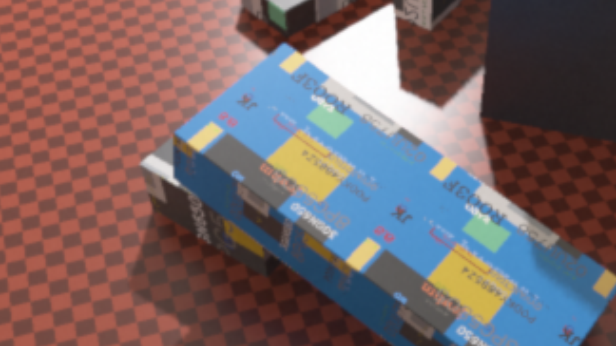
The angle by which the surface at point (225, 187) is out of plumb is 0 degrees.
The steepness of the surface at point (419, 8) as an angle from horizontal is 90 degrees.
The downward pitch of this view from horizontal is 46 degrees.
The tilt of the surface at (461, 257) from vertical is 77 degrees.
